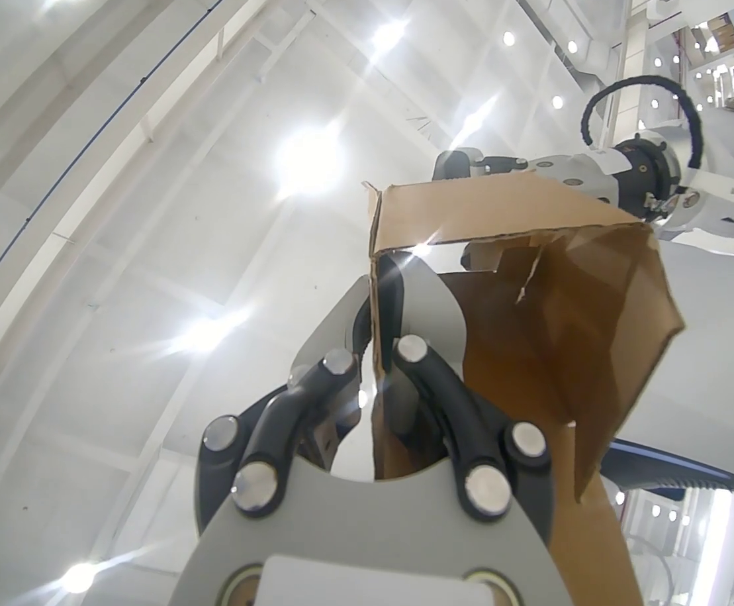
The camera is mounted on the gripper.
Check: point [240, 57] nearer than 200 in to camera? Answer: yes
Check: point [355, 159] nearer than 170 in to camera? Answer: yes
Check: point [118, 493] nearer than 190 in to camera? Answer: yes
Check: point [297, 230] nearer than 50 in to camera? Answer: no
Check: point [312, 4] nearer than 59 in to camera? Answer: no
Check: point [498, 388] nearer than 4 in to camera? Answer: no
